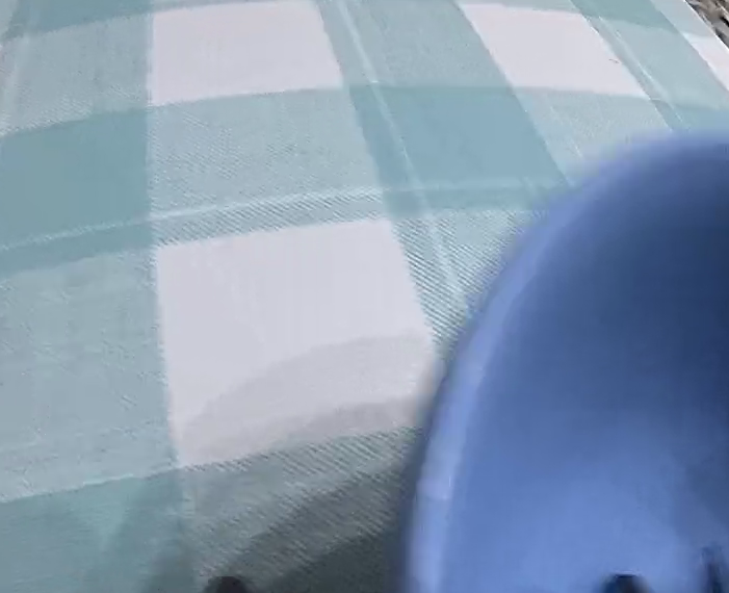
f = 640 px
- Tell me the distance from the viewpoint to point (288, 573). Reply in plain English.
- The depth of point (288, 573) is 143 millimeters.
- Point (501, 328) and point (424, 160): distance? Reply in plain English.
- The Euclidean distance from point (501, 328) to point (424, 160) measures 169 millimeters.
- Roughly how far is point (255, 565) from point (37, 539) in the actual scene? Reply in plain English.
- The vector from point (255, 565) to point (37, 539) has a length of 58 millimeters.
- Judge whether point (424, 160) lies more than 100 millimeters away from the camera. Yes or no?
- Yes.
